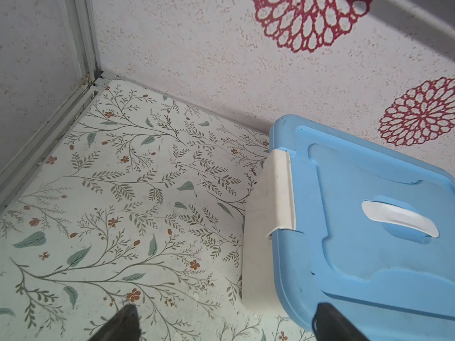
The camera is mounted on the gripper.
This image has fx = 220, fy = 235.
In this image, the blue lid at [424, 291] sits on the gripper's right.
With respect to the gripper tips, the lateral displacement of the handle at [381, 212] is 17.9 centimeters right.
Relative to the camera, the blue lid sits at a depth of 21.9 centimeters.
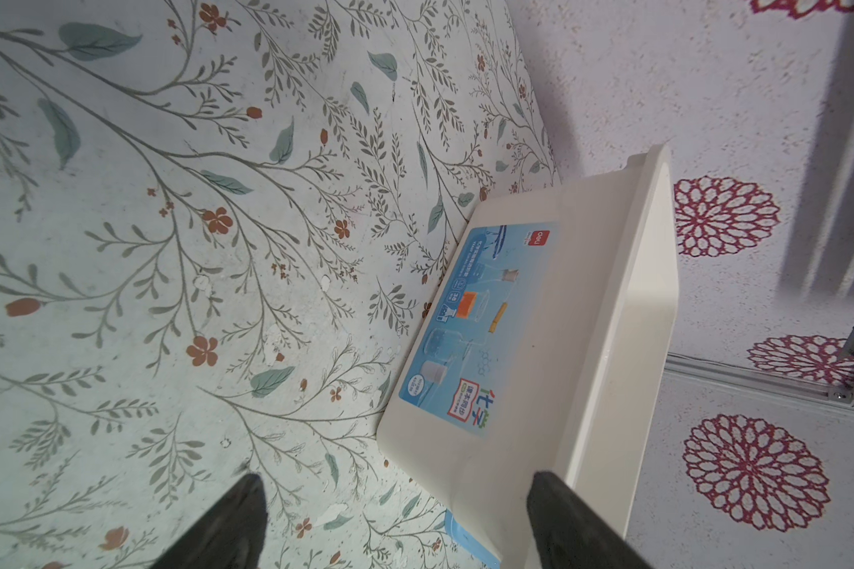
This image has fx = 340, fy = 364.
In this image, the blue label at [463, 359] sits on the gripper's right.
With respect to the gripper tips, the lateral displacement of the white bin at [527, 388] is 8.9 centimeters right.
Relative to the camera, the white bin sits at a depth of 23.5 centimeters.
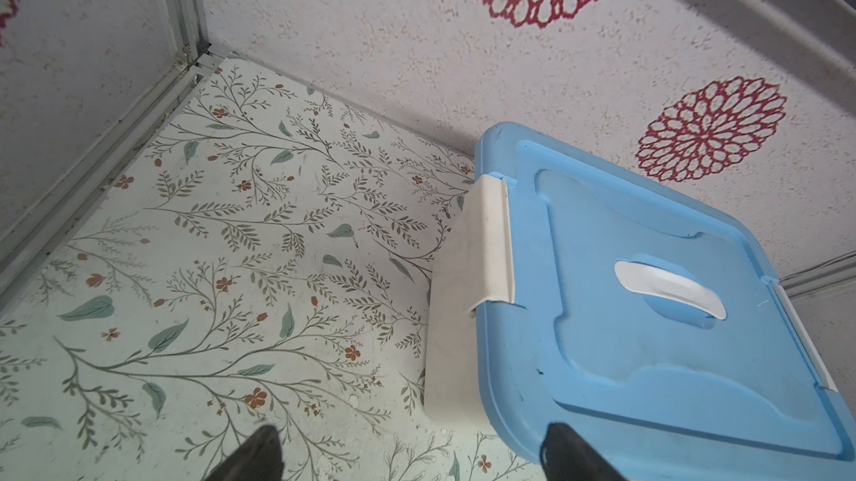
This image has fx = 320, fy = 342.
In this image, the blue lid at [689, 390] sits on the gripper's right.
Relative to the camera, the blue lid sits at a depth of 21.3 centimeters.
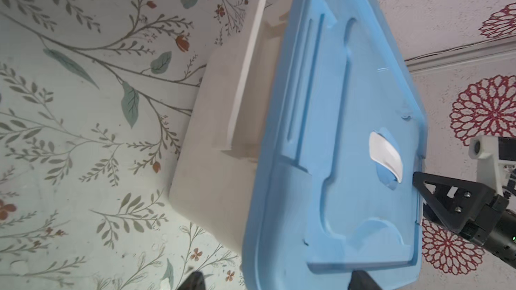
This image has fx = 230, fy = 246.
In this image, the blue lid sits on the gripper's right.
Relative to the camera, the blue lid sits at a depth of 15.5 centimeters.
